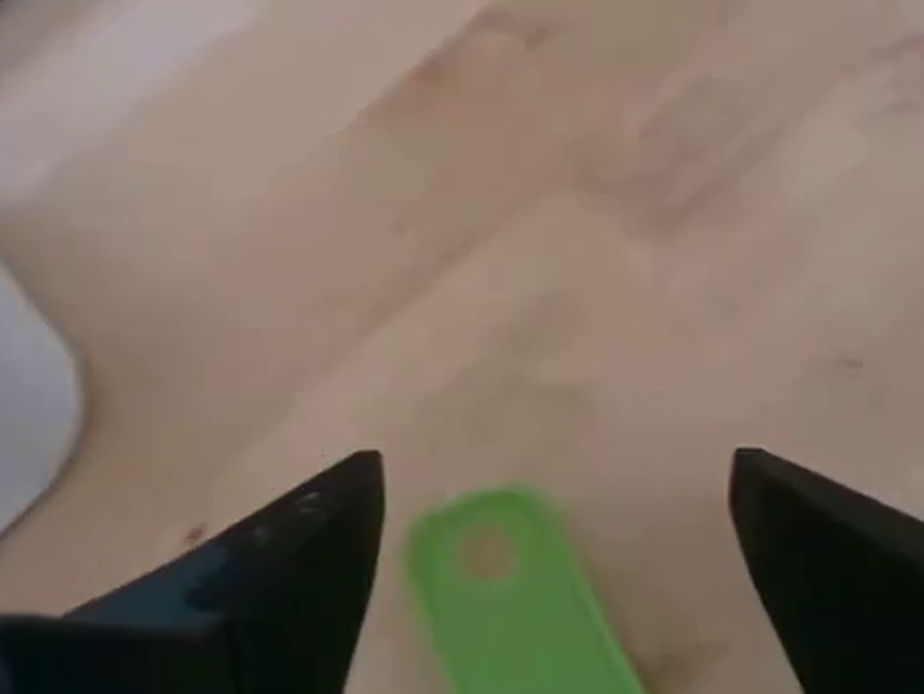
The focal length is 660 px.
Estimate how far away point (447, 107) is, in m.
0.15
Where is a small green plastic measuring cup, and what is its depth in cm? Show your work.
Location: (508, 611)
Edge pixels: (447, 674), (596, 598)
Span in the image = sqrt((596 - 447)^2 + (674 - 598)^2) = 167 px
True span: about 3.0 cm
Depth = focal length * true span / span in the image = 660 * 3.0 / 167 = 11.9 cm
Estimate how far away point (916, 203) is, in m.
0.13
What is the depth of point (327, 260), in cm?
14.6
